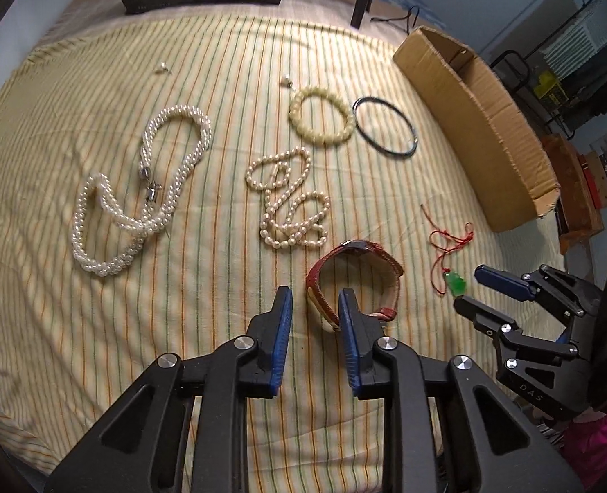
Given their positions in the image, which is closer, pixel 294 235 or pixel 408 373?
pixel 408 373

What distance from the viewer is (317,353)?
14.7cm

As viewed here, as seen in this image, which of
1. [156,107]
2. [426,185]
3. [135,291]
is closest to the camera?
[135,291]

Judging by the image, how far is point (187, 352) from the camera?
127 mm

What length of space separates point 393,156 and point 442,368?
18.0 centimetres

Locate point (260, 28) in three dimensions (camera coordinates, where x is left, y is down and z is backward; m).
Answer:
(0.052, -0.243, -0.201)

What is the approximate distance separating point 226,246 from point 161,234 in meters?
0.043

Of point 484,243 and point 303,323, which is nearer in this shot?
point 303,323

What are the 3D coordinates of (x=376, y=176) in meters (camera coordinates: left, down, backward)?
(-0.058, -0.055, -0.188)

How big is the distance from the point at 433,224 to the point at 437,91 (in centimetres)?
15.4

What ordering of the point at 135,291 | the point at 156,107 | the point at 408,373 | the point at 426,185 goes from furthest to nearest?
the point at 426,185 > the point at 156,107 > the point at 135,291 > the point at 408,373

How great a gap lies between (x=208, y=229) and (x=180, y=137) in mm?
73

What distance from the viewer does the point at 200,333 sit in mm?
132

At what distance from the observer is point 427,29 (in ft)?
0.642

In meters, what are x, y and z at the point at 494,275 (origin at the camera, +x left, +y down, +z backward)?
(-0.155, 0.026, -0.161)

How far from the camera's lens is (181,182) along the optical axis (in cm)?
14.5

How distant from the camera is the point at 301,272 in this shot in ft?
0.512

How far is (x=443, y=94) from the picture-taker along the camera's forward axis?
201mm

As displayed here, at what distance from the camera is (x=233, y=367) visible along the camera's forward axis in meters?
0.068

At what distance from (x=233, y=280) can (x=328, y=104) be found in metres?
0.163

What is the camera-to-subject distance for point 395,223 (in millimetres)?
183

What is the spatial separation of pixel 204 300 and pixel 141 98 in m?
0.167

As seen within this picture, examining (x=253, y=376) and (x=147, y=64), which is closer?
(x=253, y=376)
